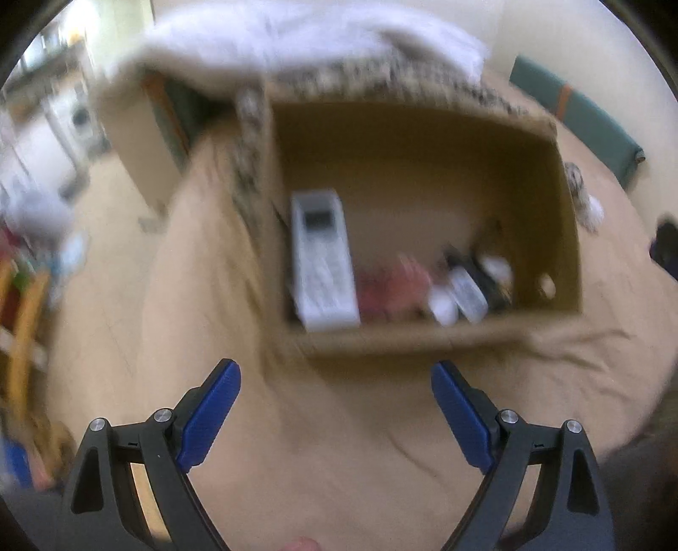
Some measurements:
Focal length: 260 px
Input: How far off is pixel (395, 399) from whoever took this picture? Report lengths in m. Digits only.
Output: 0.220
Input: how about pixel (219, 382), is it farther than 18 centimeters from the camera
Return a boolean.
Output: false
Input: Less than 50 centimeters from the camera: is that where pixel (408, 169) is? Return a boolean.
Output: true
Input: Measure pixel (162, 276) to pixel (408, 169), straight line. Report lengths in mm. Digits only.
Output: 315
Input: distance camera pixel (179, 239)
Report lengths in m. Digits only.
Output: 0.293
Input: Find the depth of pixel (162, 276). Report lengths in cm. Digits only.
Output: 26.7
